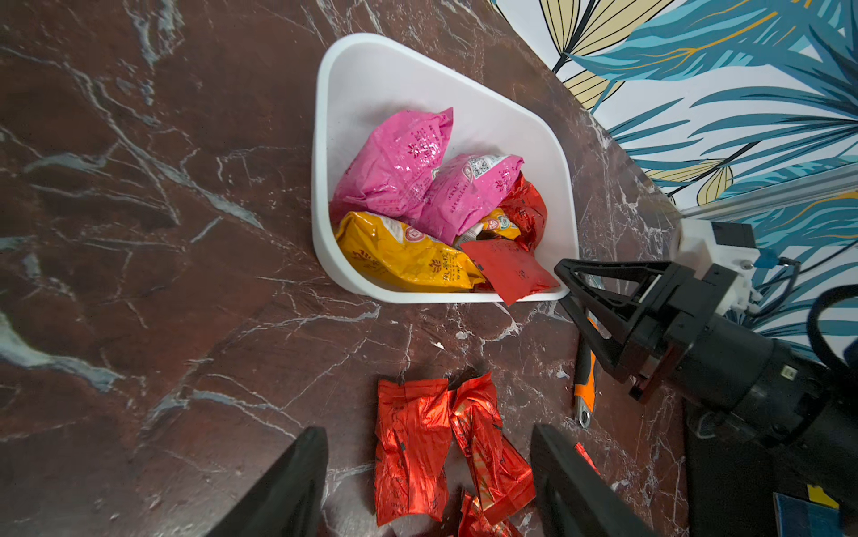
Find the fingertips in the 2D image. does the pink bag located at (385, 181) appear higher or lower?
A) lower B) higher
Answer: B
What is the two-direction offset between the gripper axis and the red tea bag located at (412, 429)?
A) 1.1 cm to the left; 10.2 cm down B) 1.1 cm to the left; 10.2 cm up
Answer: A
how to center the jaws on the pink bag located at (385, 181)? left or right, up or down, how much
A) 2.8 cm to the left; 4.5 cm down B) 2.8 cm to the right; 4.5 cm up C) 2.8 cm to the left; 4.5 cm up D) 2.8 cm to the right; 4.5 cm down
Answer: C
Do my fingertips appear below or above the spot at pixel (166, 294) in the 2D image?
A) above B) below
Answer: B
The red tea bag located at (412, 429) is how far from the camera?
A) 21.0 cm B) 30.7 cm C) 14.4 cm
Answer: A
